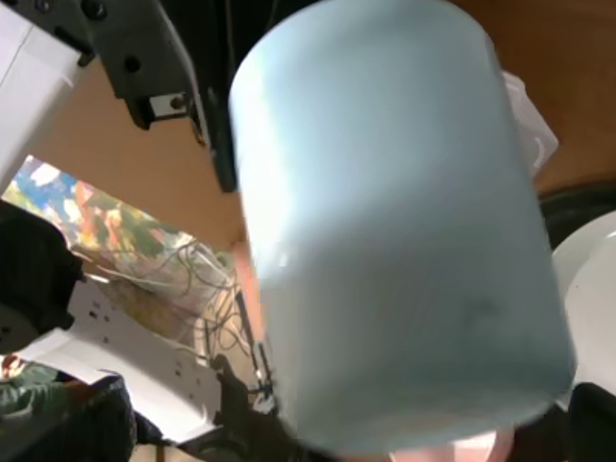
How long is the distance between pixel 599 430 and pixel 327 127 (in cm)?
7.2

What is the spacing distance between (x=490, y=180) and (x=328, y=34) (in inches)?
1.78

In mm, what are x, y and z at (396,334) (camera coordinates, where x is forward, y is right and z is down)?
(85, 15, 18)

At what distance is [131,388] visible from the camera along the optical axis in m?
0.456

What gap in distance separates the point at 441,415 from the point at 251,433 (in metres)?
0.508

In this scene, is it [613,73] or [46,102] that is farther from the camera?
[613,73]

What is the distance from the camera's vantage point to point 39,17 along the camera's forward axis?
243 mm

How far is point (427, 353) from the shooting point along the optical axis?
0.274 feet

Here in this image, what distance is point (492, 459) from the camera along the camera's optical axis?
386 millimetres

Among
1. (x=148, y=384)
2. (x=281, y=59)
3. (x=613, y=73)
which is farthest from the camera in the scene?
(x=613, y=73)

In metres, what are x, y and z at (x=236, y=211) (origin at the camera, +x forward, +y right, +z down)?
(0.976, -0.135, -0.038)

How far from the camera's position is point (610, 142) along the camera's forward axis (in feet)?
1.546

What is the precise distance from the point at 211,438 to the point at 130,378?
118 mm

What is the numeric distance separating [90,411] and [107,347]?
0.364 metres

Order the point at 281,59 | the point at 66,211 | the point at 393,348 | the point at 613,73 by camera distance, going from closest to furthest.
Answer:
the point at 393,348 < the point at 281,59 < the point at 613,73 < the point at 66,211

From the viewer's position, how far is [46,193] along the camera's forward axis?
8.290 feet

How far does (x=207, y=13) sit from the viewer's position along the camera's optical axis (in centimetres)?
14.7

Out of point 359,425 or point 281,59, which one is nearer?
point 359,425

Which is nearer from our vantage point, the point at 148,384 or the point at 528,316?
the point at 528,316

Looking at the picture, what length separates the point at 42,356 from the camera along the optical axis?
0.404 meters

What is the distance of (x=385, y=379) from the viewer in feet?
0.275

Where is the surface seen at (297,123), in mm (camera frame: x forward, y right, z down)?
(101, -2, -22)

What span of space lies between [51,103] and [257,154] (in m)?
0.217
